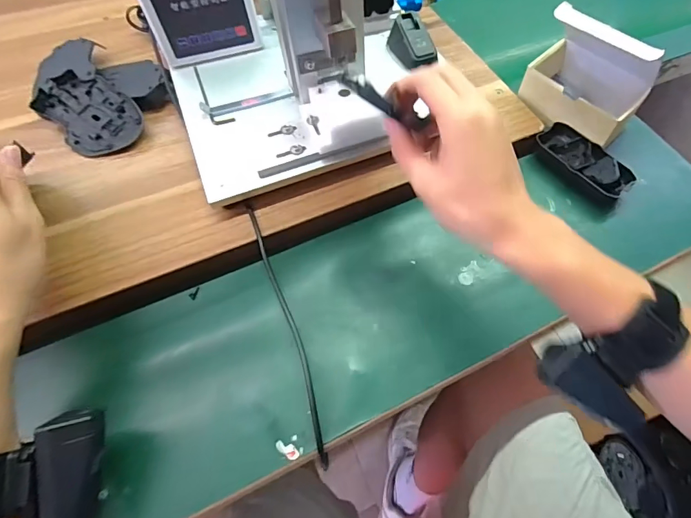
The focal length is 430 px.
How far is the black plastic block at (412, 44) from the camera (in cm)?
51.1
